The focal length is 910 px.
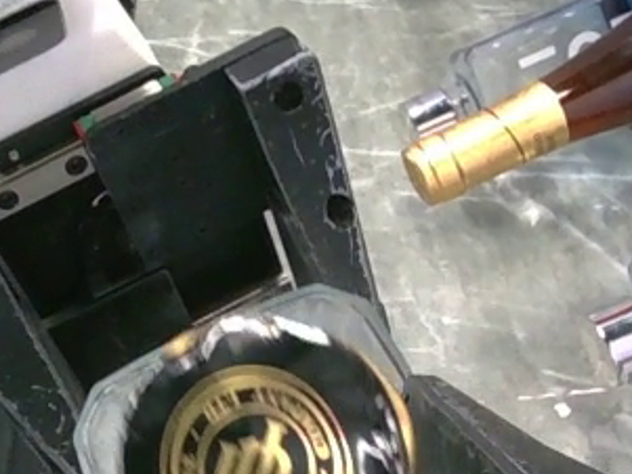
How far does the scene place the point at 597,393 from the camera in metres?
0.467

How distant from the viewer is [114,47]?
22.6 cm

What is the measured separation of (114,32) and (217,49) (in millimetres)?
459

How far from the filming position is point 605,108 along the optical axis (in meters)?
0.386

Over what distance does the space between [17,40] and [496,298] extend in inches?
14.05

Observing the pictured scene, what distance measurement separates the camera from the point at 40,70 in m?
0.216

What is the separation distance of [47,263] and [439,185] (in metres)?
0.189

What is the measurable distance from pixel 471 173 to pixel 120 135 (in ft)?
0.640

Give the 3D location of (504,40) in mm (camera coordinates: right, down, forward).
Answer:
(91, -97, 472)

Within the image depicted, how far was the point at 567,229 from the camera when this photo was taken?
0.526m

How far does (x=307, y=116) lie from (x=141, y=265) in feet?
0.212

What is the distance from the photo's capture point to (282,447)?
0.149 m

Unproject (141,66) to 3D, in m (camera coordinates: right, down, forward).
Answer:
(-0.045, -0.044, 0.233)

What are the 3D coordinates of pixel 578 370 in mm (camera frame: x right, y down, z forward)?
(130, 68, 477)

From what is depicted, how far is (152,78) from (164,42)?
1.556ft

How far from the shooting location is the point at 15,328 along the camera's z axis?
21.7 centimetres

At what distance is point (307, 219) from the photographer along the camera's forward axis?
0.233 meters

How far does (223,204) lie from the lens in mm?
250

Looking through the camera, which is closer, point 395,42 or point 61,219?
point 61,219
